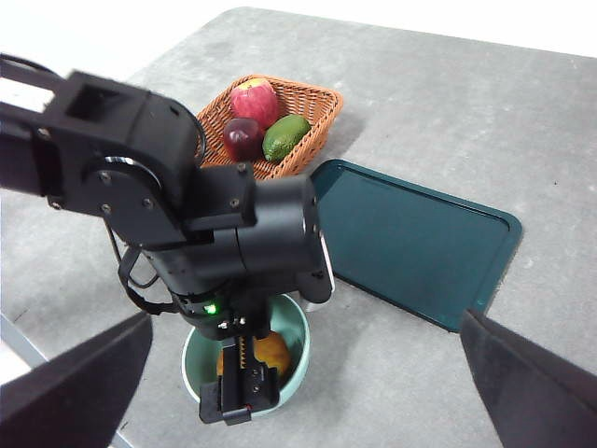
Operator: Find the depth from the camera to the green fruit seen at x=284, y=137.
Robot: 55.9 centimetres.
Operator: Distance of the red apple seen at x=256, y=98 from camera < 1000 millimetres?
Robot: Yep.
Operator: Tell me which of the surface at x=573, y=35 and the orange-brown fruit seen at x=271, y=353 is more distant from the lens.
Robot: The surface at x=573, y=35.
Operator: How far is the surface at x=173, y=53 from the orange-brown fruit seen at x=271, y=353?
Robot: 74.6 centimetres.
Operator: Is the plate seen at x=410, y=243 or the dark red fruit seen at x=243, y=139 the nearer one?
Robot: The plate.
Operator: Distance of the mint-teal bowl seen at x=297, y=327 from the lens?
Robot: 40.5 centimetres.
